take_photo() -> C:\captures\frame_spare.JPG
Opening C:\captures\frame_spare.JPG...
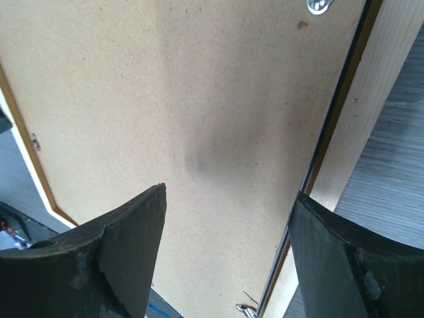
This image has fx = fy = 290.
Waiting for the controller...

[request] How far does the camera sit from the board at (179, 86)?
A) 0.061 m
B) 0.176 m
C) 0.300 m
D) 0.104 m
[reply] B
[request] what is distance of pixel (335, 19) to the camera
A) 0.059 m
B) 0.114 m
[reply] B
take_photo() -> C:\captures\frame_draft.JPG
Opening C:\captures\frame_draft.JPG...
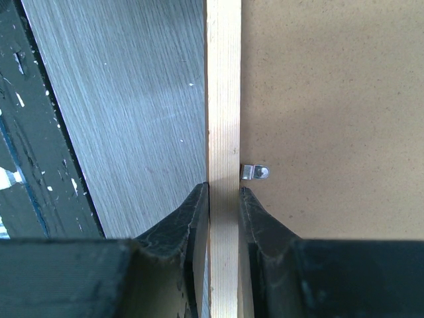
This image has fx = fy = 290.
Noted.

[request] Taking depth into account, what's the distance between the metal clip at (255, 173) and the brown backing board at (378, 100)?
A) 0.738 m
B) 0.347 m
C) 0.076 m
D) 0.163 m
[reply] C
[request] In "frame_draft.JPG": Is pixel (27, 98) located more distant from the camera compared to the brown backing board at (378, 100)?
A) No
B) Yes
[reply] B
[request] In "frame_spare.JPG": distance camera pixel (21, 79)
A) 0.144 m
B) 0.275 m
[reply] B
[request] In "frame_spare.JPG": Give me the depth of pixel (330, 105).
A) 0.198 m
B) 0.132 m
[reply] B
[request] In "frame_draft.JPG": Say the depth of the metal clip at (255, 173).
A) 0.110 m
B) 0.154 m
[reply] B
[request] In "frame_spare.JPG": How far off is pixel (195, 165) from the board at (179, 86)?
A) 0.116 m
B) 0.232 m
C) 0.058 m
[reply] C
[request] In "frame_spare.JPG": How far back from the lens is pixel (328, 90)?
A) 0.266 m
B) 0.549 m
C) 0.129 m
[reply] C
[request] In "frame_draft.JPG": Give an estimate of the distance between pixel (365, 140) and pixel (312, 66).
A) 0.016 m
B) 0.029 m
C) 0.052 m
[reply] C
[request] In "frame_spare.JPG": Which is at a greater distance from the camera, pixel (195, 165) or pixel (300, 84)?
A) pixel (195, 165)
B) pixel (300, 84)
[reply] A
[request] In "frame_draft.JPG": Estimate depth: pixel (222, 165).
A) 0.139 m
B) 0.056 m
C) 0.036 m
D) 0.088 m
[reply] A
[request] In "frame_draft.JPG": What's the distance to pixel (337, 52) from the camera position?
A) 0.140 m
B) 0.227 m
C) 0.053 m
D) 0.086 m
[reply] A
